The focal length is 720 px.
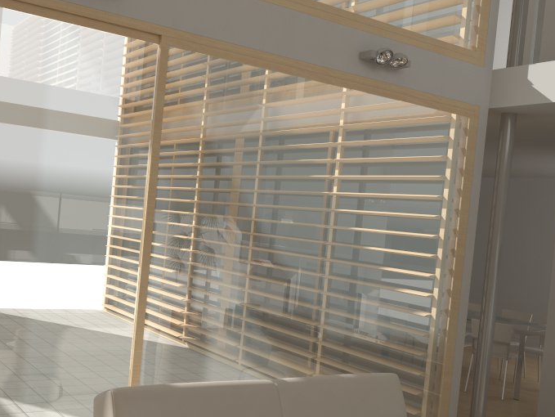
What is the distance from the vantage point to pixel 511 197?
37.4ft

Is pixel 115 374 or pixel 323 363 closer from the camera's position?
pixel 115 374

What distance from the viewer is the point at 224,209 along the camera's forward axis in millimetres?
4410

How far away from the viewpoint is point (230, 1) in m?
4.38

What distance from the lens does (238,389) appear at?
3.56 meters

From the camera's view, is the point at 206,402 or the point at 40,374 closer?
the point at 206,402

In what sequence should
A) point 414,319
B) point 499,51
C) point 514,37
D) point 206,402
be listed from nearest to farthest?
point 206,402 → point 414,319 → point 514,37 → point 499,51

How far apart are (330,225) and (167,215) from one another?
1.20 m

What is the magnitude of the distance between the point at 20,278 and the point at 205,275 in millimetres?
1078

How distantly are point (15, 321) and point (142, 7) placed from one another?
1.83 metres

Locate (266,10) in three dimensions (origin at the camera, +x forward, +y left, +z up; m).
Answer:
(4.53, 0.06, 1.22)

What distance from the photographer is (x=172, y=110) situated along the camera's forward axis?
13.8ft

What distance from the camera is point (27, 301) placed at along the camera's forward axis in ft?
12.5

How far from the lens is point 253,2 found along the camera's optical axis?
4473 millimetres

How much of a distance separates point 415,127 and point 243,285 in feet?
5.85

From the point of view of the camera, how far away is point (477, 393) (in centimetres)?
574

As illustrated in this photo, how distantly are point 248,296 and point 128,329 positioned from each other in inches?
31.3

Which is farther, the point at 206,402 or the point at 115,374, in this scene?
the point at 115,374

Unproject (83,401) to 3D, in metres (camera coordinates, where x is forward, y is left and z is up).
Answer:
(3.99, 1.08, -1.07)

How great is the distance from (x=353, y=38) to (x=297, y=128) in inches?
30.0

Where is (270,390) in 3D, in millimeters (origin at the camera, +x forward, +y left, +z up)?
(3665, 34, -930)

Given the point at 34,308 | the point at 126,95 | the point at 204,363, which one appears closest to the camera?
the point at 34,308

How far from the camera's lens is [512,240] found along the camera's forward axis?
1129 cm
